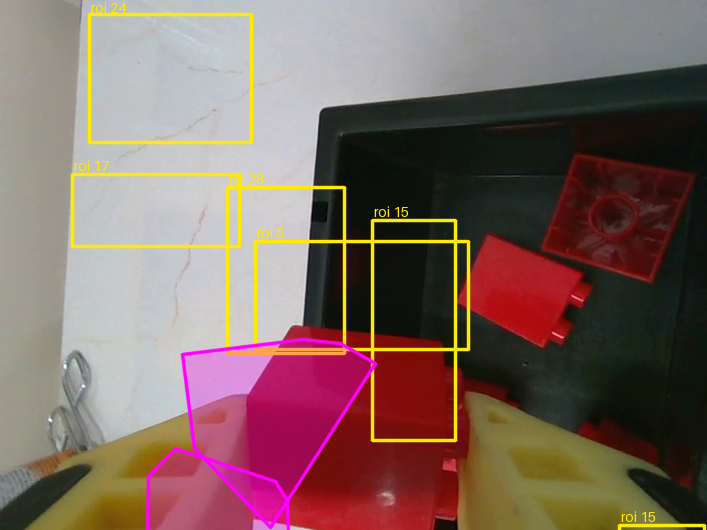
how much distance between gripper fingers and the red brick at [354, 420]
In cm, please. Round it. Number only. 2
